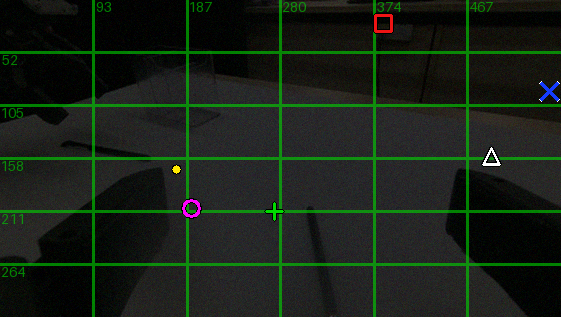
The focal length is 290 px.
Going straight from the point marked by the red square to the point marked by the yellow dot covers 1.223 m.
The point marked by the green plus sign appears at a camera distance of 0.260 m.
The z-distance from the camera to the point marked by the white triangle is 0.314 m.
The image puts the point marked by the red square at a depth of 1.236 m.
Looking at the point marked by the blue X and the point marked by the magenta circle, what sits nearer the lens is the point marked by the magenta circle.
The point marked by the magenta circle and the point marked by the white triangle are 0.323 m apart.
